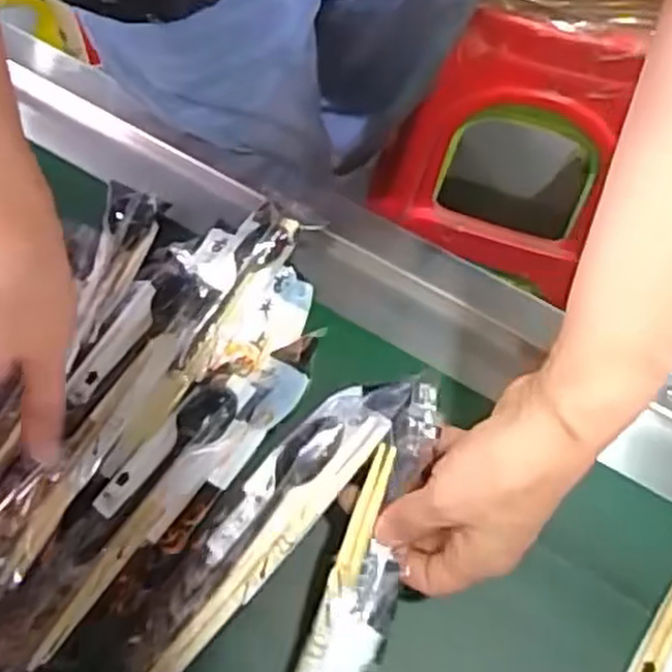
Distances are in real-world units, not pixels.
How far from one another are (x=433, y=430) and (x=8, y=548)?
0.231 metres

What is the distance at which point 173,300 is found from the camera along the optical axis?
0.490 meters

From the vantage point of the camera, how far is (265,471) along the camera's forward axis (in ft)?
1.407

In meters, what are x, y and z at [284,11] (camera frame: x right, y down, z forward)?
(-0.033, -0.209, 0.507)

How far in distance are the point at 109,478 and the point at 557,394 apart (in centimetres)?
25.6

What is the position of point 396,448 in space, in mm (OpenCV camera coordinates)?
(30, 55, 409)

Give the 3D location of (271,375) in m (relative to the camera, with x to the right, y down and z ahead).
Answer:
(-0.040, 0.024, 0.496)

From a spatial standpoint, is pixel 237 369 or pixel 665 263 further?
pixel 237 369

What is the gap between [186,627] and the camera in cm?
42.6

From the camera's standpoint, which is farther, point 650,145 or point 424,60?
point 424,60

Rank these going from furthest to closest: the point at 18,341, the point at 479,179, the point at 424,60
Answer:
the point at 479,179 → the point at 424,60 → the point at 18,341

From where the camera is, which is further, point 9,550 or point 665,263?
point 9,550

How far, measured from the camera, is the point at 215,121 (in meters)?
0.554

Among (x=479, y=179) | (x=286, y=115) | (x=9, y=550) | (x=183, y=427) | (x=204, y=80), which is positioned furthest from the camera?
(x=479, y=179)

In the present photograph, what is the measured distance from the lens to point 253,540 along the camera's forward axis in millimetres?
415

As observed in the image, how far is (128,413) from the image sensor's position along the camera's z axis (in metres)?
0.465

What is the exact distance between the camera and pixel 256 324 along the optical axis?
20.30 inches

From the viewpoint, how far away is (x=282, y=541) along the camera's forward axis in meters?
0.405

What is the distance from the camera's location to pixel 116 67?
0.542 meters

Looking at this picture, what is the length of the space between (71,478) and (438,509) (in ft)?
0.684

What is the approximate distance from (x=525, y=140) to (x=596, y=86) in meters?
0.485

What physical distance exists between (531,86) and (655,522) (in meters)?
0.556

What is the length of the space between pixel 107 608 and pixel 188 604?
44 millimetres
